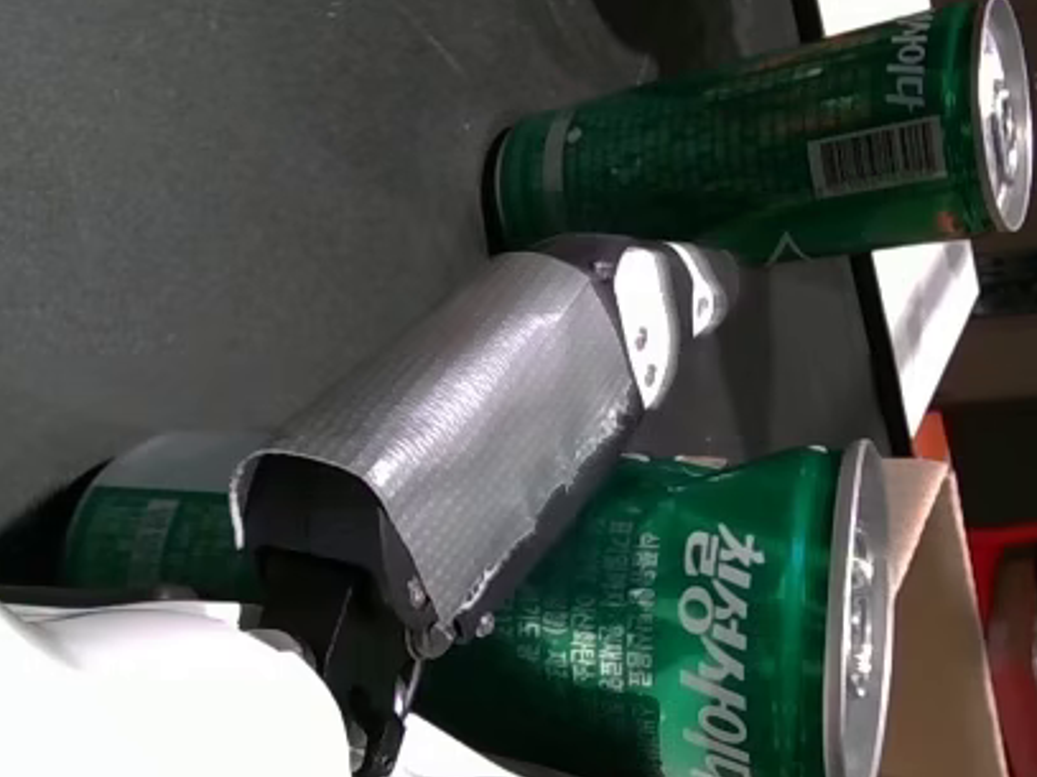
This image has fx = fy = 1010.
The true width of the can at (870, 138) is five centimetres.
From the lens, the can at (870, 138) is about twenty-one centimetres away.
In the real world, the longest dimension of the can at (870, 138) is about thirteen centimetres.
